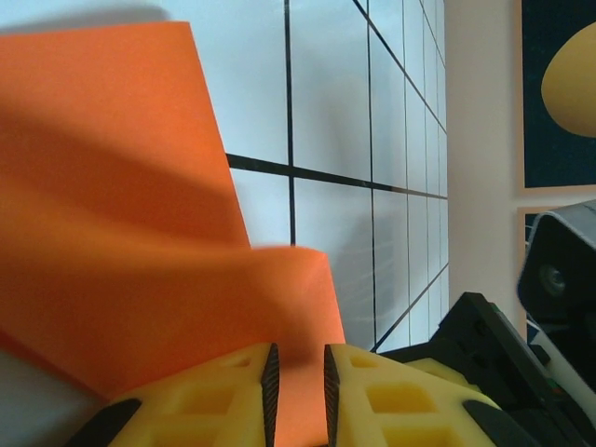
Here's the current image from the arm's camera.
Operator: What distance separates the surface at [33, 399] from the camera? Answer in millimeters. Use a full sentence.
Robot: The distance from the camera to the surface at [33, 399] is 60 mm.
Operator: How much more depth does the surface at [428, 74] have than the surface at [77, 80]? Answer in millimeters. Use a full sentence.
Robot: From the viewpoint, the surface at [428, 74] is farther than the surface at [77, 80] by approximately 359 mm.
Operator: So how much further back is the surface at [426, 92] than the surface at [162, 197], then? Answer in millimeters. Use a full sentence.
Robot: Taking the surface at [162, 197] as the reference, the surface at [426, 92] is farther away by 329 mm.
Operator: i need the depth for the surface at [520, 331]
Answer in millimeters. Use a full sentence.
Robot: The surface at [520, 331] is at a depth of 593 mm.
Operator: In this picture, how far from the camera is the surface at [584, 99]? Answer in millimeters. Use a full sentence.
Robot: Judging by eye, the surface at [584, 99] is 554 mm from the camera.
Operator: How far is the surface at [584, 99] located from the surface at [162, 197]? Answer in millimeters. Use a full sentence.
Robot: The 3D distance between the surface at [584, 99] and the surface at [162, 197] comes to 691 mm.
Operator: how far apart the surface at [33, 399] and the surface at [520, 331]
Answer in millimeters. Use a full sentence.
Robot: The actual distance between the surface at [33, 399] and the surface at [520, 331] is close to 686 mm.
